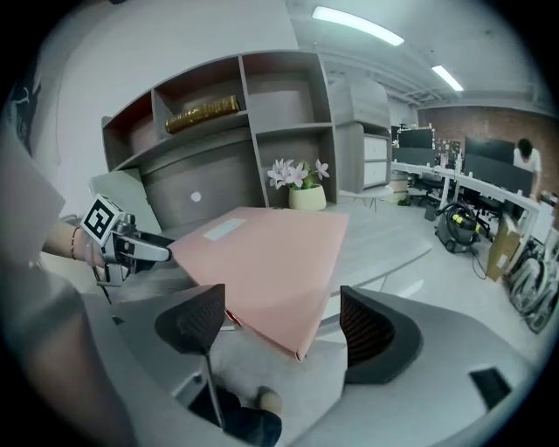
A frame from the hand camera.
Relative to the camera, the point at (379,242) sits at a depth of 23.3 cm.
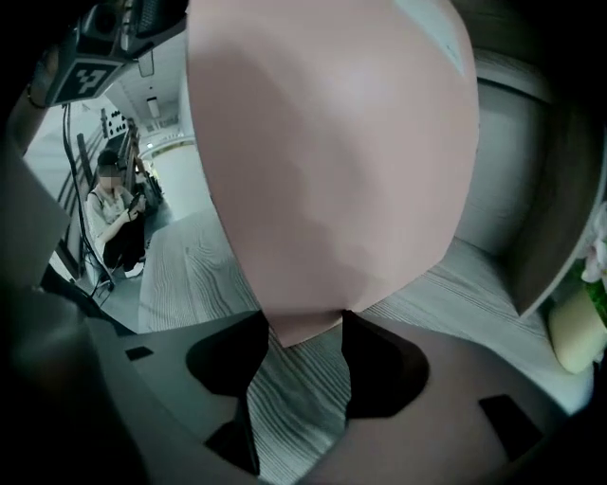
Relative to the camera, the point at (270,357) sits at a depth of 9.1 cm.
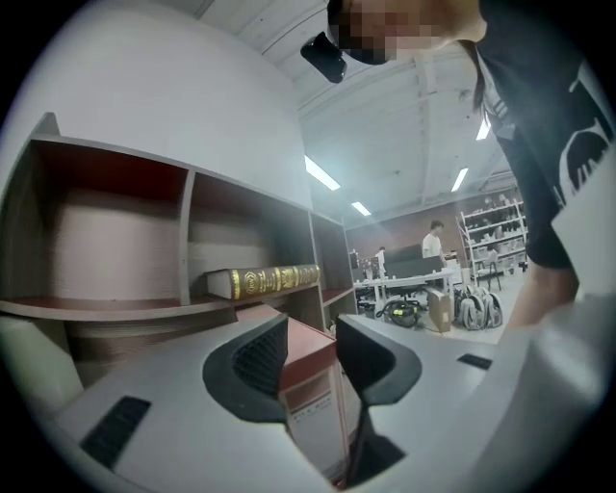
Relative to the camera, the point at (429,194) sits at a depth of 327.0 cm.
